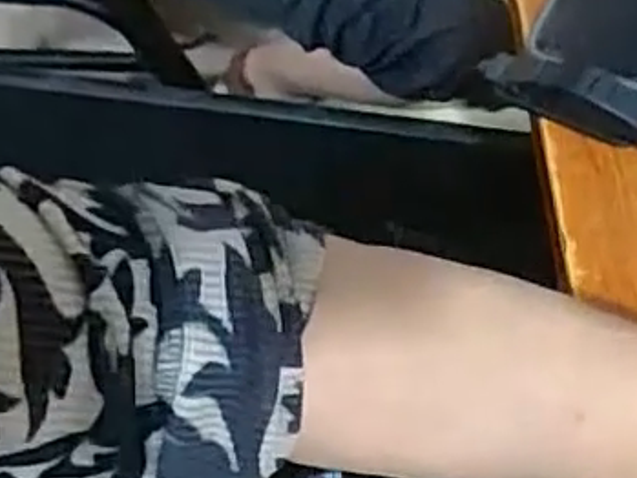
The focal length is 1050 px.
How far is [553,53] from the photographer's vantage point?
1.424 ft

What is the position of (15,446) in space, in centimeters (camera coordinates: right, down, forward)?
(-7.1, 5.1, 27.1)

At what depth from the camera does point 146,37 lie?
0.948 meters

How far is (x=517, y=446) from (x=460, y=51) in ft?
1.703

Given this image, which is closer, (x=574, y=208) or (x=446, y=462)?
(x=446, y=462)

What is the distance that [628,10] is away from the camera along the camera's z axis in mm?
437

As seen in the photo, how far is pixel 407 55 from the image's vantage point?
0.799 metres

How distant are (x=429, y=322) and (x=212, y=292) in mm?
65

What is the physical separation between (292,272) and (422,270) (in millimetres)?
43

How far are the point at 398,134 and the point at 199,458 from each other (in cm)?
51.9

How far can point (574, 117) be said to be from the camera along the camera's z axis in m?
0.416

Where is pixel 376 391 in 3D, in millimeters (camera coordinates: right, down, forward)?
(18, 46, 314)

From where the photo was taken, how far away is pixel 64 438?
0.278 metres

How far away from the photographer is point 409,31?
31.09 inches

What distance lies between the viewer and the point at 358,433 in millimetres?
323

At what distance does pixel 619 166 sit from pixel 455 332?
0.135m

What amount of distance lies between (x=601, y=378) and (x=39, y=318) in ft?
0.503

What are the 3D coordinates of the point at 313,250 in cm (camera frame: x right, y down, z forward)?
(-0.1, 0.4, 32.7)

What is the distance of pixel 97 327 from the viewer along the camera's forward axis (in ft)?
0.897
